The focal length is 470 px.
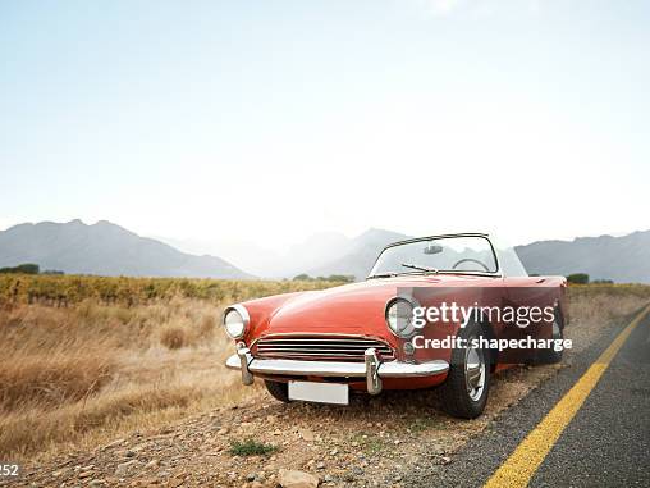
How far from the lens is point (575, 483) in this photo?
2213 mm

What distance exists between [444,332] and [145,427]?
8.30 feet

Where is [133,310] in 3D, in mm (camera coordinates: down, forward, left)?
(1592, 11128, 4554)

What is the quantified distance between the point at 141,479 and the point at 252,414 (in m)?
1.24

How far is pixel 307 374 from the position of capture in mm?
2957

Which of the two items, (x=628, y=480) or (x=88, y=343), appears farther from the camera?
(x=88, y=343)

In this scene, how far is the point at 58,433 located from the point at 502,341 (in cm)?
406

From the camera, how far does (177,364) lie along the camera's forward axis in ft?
23.6

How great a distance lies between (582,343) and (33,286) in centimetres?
1766

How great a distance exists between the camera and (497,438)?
2836 mm

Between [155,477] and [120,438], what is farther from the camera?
[120,438]

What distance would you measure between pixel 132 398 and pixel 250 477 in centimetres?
315

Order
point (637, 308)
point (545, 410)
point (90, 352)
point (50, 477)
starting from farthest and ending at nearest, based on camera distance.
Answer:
point (637, 308) > point (90, 352) > point (545, 410) > point (50, 477)

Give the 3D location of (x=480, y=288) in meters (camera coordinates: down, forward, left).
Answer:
(0.33, 3.46, -1.15)

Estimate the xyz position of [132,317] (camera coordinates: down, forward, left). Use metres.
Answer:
(1.59, 10.17, 4.19)

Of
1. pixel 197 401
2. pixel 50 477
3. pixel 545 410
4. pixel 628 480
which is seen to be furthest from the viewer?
pixel 197 401

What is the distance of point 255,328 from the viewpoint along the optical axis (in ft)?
11.7

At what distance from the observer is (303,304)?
348cm

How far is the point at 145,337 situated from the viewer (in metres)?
8.81

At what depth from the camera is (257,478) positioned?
238 centimetres

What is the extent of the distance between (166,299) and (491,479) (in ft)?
47.6

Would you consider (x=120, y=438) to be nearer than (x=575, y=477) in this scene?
No

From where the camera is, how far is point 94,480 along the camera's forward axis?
2.60 metres
